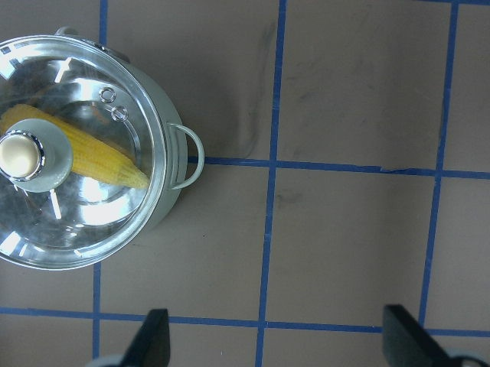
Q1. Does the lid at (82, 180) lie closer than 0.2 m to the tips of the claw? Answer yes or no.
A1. no

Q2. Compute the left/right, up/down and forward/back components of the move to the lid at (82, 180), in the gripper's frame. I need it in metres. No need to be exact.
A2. left 0.20, then up 0.04, then forward 0.25

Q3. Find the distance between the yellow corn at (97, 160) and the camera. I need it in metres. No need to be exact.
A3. 0.41

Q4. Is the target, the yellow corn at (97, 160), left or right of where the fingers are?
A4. left

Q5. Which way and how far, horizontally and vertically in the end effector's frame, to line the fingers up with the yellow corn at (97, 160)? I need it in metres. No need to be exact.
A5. left 0.18, then up 0.06

